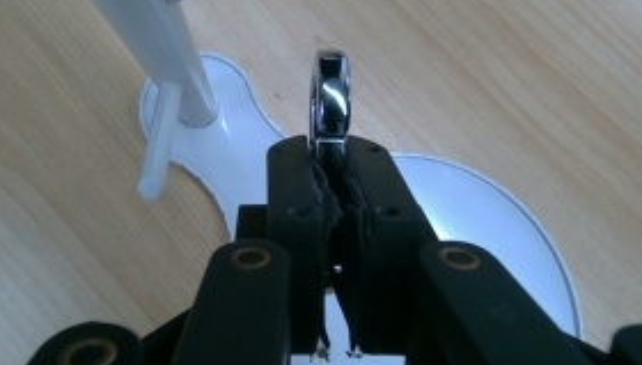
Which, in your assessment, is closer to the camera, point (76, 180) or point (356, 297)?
point (356, 297)

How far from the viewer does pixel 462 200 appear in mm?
249

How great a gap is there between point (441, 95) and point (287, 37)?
0.285ft

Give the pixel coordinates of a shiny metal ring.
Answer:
(331, 99)

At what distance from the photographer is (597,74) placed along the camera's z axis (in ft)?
0.899

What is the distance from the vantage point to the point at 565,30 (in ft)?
0.902

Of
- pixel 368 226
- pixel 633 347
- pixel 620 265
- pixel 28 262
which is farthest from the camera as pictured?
pixel 620 265

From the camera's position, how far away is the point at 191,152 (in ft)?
0.784

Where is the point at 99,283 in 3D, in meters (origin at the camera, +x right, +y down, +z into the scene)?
(-0.110, 0.050, 0.242)

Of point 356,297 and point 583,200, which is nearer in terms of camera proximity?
point 356,297

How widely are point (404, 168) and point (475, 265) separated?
17.6cm

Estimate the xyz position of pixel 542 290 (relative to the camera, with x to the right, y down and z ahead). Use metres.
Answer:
(0.104, 0.050, 0.248)

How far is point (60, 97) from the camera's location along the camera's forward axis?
248 millimetres

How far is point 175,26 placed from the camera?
13.5cm

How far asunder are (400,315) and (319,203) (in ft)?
0.073

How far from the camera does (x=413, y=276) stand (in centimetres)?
7.5

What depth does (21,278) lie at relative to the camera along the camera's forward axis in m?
0.239

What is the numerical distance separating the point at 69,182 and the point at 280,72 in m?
0.122
